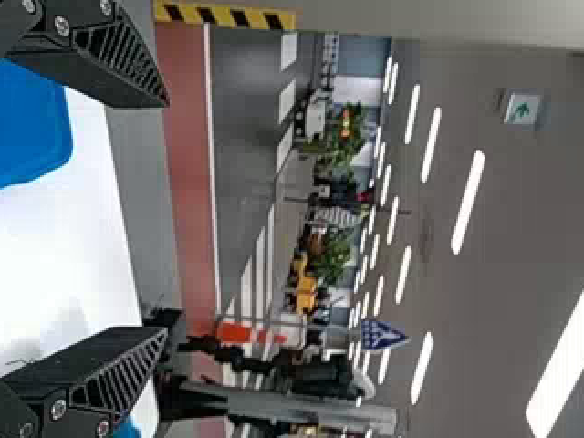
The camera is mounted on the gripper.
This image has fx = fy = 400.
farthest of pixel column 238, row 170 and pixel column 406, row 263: pixel column 406, row 263
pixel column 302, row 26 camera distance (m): 2.1
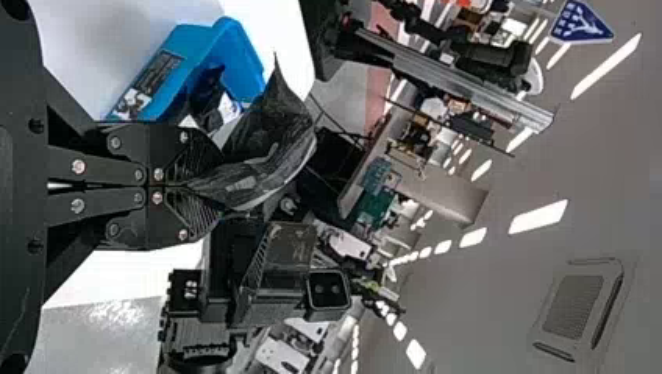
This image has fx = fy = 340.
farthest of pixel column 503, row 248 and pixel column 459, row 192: pixel column 459, row 192
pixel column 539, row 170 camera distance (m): 5.0
